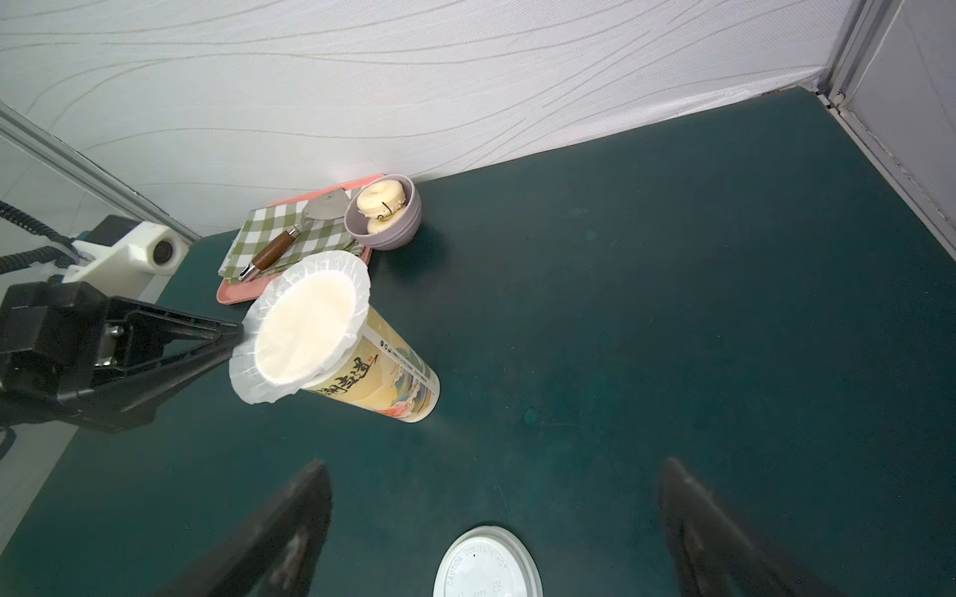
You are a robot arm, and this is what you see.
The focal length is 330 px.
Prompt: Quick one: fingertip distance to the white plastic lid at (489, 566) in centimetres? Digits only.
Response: 24.4

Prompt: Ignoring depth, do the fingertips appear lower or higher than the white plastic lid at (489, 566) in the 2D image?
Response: higher

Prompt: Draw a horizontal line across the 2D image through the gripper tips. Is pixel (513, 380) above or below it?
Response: above

